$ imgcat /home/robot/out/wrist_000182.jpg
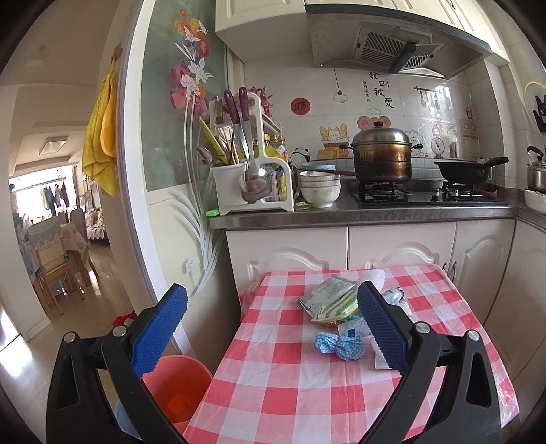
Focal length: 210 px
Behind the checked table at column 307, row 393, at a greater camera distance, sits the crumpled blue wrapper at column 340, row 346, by 2.3 inches.
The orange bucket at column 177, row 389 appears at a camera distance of 16.7 inches.
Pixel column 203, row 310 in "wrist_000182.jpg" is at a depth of 27.1 inches.
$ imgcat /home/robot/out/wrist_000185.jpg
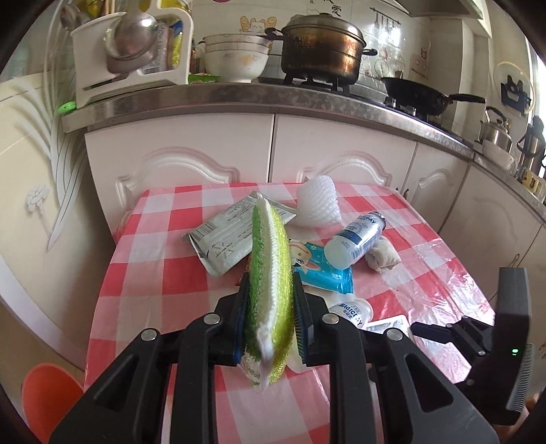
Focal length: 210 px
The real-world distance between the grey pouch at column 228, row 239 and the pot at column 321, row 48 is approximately 21.5 inches.
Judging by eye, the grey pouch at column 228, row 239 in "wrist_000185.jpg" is 9.7 inches from the camera.
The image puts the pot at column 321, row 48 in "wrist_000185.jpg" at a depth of 15.9 inches.
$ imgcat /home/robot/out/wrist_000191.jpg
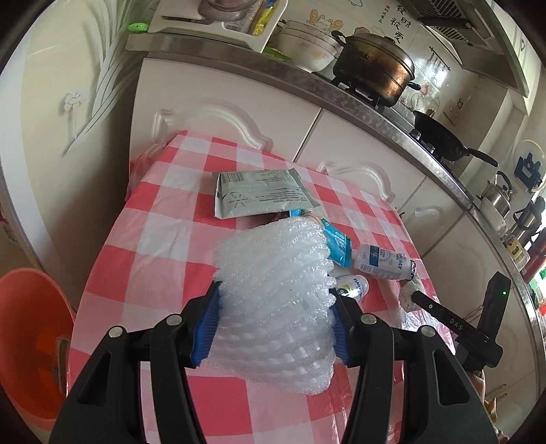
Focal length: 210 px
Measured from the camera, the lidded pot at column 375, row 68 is 17.2 inches away.
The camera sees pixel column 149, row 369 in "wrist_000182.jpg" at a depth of 2.4 inches.
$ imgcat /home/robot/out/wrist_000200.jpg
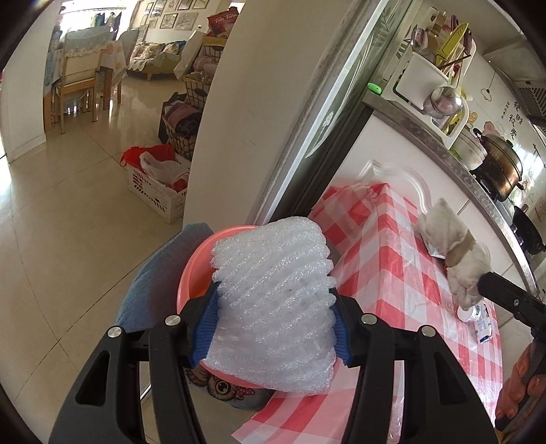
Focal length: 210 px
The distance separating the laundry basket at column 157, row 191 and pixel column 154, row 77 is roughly 136.7 inches.
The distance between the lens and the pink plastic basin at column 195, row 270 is 9.1 inches.
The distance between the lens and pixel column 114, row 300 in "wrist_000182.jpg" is 58.6 inches.
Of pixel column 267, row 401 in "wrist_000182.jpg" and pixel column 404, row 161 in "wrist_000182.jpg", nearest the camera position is pixel column 267, row 401 in "wrist_000182.jpg".
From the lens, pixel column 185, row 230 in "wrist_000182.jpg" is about 24.9 inches away.
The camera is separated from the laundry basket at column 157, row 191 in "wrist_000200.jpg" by 31.8 inches.
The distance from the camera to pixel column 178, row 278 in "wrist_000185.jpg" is 8.9 inches.
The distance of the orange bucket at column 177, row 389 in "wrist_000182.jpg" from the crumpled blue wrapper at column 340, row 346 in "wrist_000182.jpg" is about 19.2 inches.
